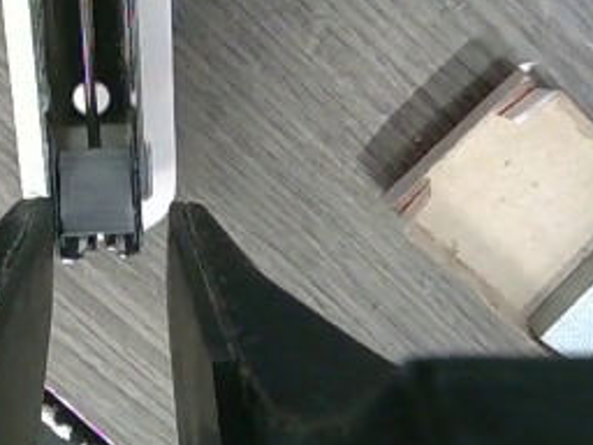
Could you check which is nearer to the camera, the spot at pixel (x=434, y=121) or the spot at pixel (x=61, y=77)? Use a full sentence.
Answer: Looking at the spot at pixel (x=434, y=121) and the spot at pixel (x=61, y=77), what sits nearer the lens is the spot at pixel (x=61, y=77).
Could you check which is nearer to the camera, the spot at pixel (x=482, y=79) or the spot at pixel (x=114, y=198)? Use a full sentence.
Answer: Looking at the spot at pixel (x=482, y=79) and the spot at pixel (x=114, y=198), what sits nearer the lens is the spot at pixel (x=114, y=198).
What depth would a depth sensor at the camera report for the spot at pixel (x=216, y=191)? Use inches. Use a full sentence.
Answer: In this image, the depth of the spot at pixel (x=216, y=191) is roughly 7.9 inches.
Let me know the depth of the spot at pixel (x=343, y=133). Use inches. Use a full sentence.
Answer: Measured from the camera, the spot at pixel (x=343, y=133) is 7.8 inches away.
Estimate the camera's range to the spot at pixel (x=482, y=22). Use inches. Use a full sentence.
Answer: Seen from the camera, the spot at pixel (x=482, y=22) lies at a depth of 7.5 inches.
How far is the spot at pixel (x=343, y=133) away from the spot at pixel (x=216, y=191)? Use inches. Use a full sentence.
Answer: The distance separating the spot at pixel (x=343, y=133) and the spot at pixel (x=216, y=191) is roughly 1.2 inches.
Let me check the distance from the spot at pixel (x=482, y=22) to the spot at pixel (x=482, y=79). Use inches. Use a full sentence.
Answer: The actual distance between the spot at pixel (x=482, y=22) and the spot at pixel (x=482, y=79) is close to 0.5 inches.
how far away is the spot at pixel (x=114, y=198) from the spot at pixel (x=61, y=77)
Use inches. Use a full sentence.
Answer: The 3D distance between the spot at pixel (x=61, y=77) and the spot at pixel (x=114, y=198) comes to 0.9 inches.
